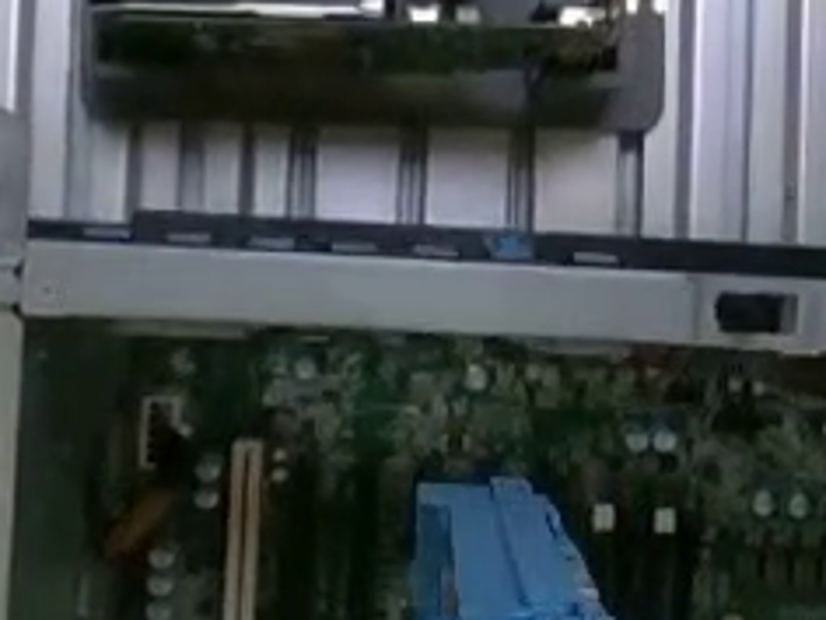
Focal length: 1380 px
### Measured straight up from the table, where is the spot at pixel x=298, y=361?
Roughly 2.0 cm

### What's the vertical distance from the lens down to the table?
Roughly 49.4 cm

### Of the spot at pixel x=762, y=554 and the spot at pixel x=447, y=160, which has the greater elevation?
The spot at pixel x=762, y=554

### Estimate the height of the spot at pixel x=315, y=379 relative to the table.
Roughly 1.9 cm

